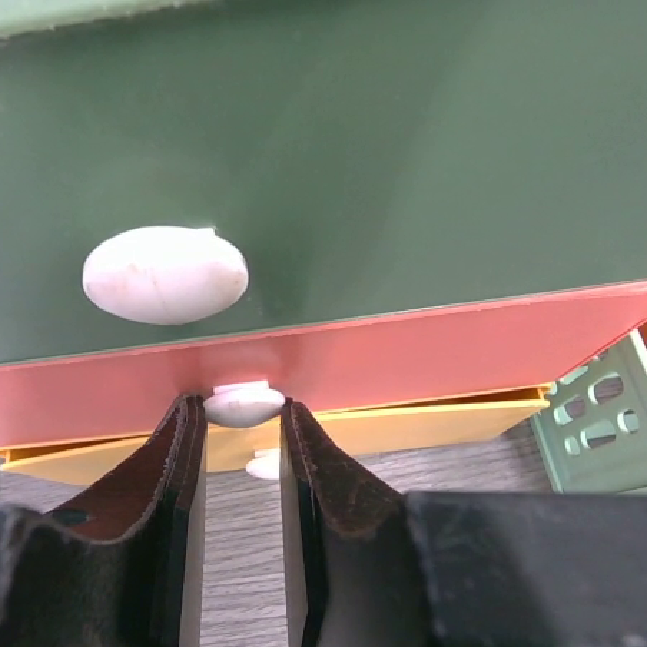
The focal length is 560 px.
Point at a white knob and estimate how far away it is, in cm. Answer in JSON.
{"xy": [151, 275], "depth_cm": 7.5}
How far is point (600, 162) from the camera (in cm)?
6.9
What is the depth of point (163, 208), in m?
0.07
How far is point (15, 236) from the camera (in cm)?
7.3
